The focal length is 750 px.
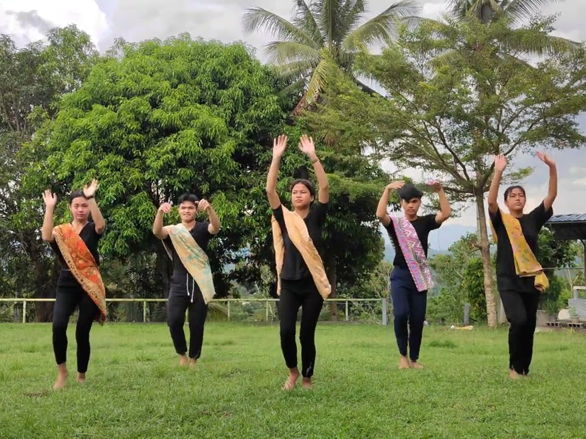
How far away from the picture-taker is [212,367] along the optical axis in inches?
301

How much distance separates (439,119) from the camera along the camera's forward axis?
62.4 ft

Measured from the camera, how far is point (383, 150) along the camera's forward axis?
20358 mm

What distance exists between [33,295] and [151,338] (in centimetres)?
1464

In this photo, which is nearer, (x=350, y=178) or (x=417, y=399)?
(x=417, y=399)

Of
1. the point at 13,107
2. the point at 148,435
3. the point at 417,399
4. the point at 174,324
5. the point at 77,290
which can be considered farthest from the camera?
the point at 13,107

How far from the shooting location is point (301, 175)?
21850 millimetres

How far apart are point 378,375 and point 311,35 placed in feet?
65.7

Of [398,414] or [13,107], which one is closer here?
[398,414]

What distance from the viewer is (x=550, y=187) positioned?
6600mm

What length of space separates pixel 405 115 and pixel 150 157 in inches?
272

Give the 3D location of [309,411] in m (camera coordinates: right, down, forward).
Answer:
(0.12, 1.33, 5.16)

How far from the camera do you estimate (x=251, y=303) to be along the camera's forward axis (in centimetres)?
2025

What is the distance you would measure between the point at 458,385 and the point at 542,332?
396 inches

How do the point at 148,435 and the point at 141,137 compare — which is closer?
the point at 148,435

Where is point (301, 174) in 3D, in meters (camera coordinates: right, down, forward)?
(0.24, -1.32, 22.02)

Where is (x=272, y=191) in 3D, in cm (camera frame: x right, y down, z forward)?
(-17, -23, 610)

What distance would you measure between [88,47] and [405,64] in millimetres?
12619

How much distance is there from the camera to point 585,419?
191 inches

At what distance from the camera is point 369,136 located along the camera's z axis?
65.2 feet

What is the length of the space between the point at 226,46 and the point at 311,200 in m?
17.4

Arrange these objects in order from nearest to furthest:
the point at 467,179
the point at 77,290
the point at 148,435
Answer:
the point at 148,435 → the point at 77,290 → the point at 467,179

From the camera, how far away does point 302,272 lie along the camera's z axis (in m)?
6.11
